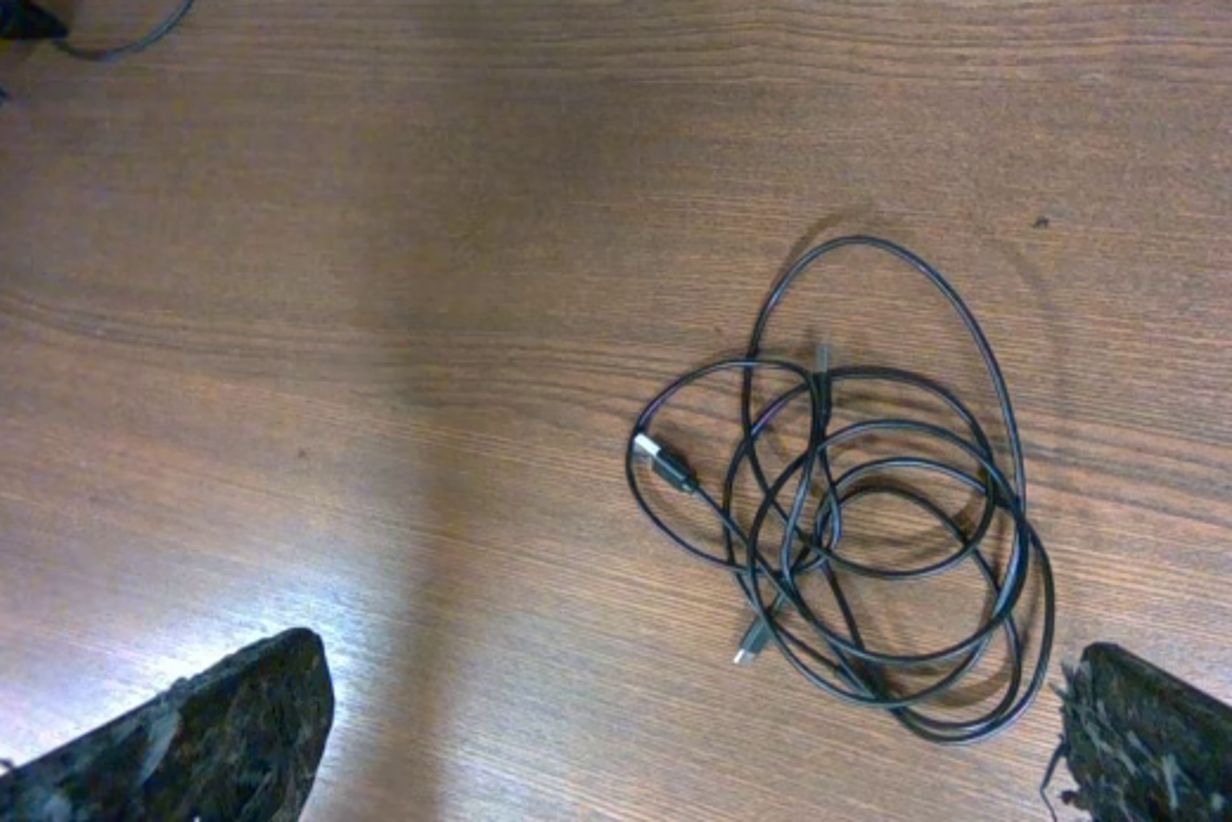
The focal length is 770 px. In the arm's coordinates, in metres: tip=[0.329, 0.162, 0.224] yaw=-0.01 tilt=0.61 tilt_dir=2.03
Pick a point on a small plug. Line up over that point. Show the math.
Small plug: pixel (669, 463)
Where the gripper would land: (881, 540)
Offset right in the picture ≈ -0.090 m
Offset up in the picture ≈ 0.032 m
Picture right, in the arm's axes = (cos(yaw), sin(yaw)) = (cos(-0.01), sin(-0.01)) = (1.000, -0.010)
Picture up, in the arm's axes = (-sin(yaw), cos(yaw)) = (0.010, 1.000)
Move = offset right × picture right + offset up × picture up = -0.090 × (1.000, -0.010) + 0.032 × (0.010, 1.000) = (-0.090, 0.033) m
New position = tip + move = (0.329, 0.162) + (-0.090, 0.033) = (0.239, 0.195) m
Distance to move = √((-0.090)² + 0.033²) = 0.096 m
Lined up before the move (within 0.02 m)? 0.096 ≥ 0.02, so no
